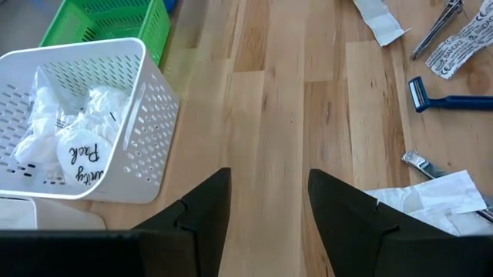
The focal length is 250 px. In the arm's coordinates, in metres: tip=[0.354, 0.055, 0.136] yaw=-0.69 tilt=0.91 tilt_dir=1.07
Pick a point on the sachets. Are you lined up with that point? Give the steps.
Sachets: at (431, 195)
Where the gripper would land if lowered vertically: (294, 234)
Gap right in the picture ≈ 0.107 m
Gap up in the picture ≈ 0.021 m
Picture right, in the arm's axes = (cos(yaw), sin(yaw)) = (cos(-0.69), sin(-0.69)) = (0.771, -0.637)
Picture up, in the arm's axes = (-sin(yaw), cos(yaw)) = (0.637, 0.771)
Move = gap right · picture right + gap up · picture up = 0.107 · (0.771, -0.637) + 0.021 · (0.637, 0.771) = (0.096, -0.052) m
Target = tip + move = (0.354, 0.055) + (0.096, -0.052) = (0.450, 0.003) m
Length of the move = √(0.096² + (-0.052)²) = 0.109 m
Lined up (within 0.02 m)? 0.109 ≥ 0.02, so no
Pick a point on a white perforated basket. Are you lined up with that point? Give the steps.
White perforated basket: at (85, 115)
Where the gripper would land if lowered vertically: (294, 234)
Gap right in the picture ≈ -0.186 m
Gap up in the picture ≈ 0.104 m
Picture right, in the arm's axes = (cos(yaw), sin(yaw)) = (cos(-0.69), sin(-0.69)) = (0.771, -0.637)
Picture up, in the arm's axes = (-sin(yaw), cos(yaw)) = (0.637, 0.771)
Move = gap right · picture right + gap up · picture up = -0.186 · (0.771, -0.637) + 0.104 · (0.637, 0.771) = (-0.077, 0.199) m
Target = tip + move = (0.354, 0.055) + (-0.077, 0.199) = (0.277, 0.254) m
Length of the move = √((-0.077)² + 0.199²) = 0.213 m
Lined up (within 0.02 m)? 0.213 ≥ 0.02, so no
